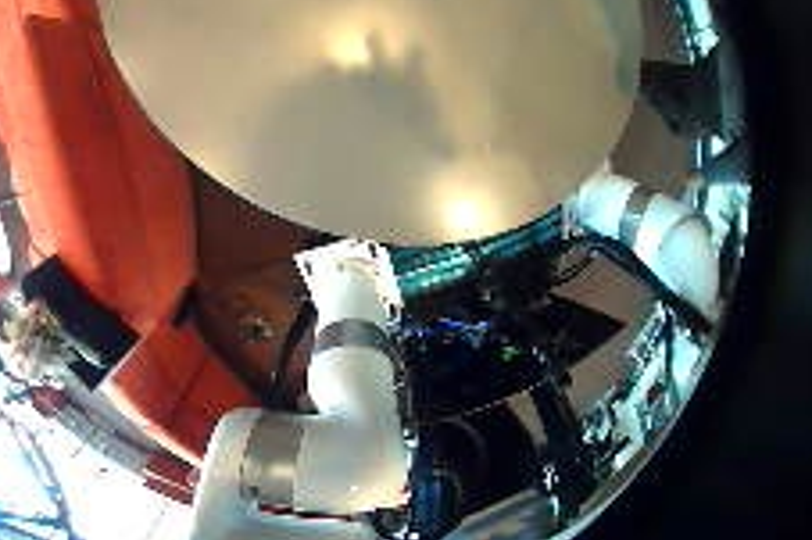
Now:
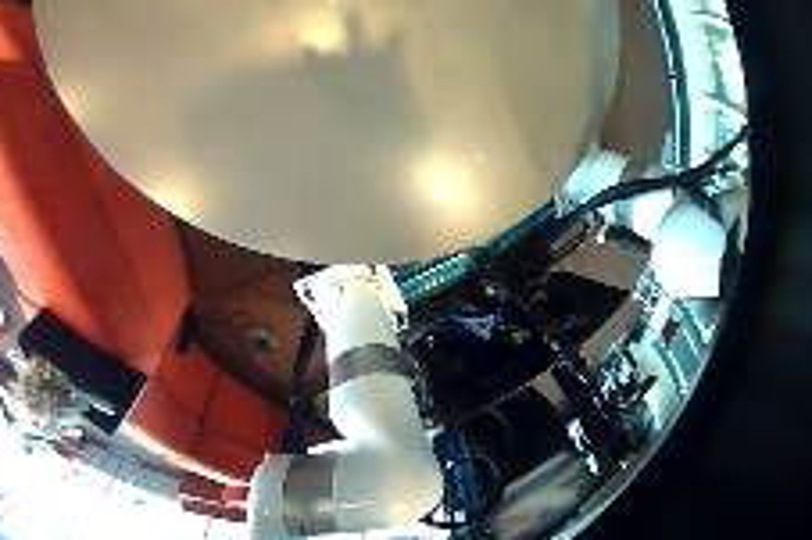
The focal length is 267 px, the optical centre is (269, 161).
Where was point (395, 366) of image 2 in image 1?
[380, 345]
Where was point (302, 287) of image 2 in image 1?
[303, 260]
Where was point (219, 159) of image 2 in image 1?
[247, 120]
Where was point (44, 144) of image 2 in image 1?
[82, 101]
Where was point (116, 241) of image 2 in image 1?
[134, 203]
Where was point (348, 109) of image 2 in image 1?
[369, 88]
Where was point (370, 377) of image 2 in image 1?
[354, 350]
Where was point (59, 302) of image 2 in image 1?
[69, 253]
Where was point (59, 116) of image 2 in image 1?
[99, 78]
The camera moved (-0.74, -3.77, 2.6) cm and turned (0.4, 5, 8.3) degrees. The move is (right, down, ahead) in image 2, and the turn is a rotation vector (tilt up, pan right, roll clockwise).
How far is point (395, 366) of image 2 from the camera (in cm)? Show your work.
Same point in image 1: (380, 345)
Lens distortion: too large to triangulate
Depth ≈ 22.9 cm
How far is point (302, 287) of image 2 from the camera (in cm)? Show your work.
Same point in image 1: (303, 260)
Lens distortion: too large to triangulate
Depth ≈ 37.1 cm
